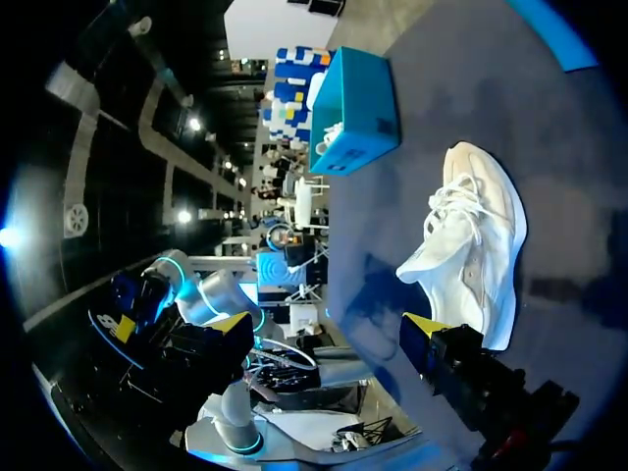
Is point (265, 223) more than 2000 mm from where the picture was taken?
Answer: yes
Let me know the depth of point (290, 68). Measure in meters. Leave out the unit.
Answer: 2.581
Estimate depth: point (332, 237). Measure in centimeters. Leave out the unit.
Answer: 95.0
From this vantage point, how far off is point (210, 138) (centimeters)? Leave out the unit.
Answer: 586.8
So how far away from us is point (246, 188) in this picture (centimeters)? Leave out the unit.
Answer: 649.7
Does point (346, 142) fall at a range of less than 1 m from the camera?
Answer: yes
